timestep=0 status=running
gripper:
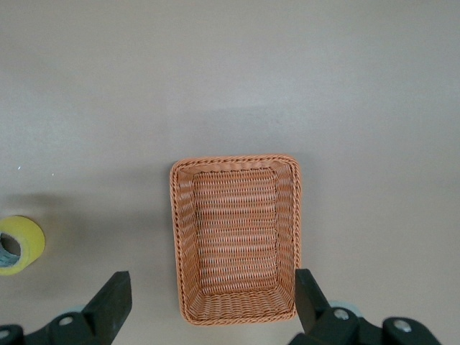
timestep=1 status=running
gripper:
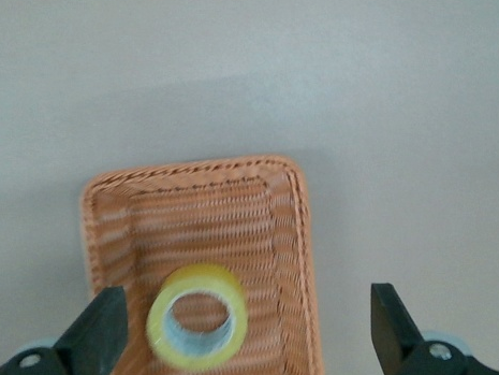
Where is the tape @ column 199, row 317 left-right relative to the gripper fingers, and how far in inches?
3.1 inches to the left.

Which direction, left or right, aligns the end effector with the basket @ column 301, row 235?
Right.

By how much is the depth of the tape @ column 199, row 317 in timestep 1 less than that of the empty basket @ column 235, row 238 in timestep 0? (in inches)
3.3 inches.

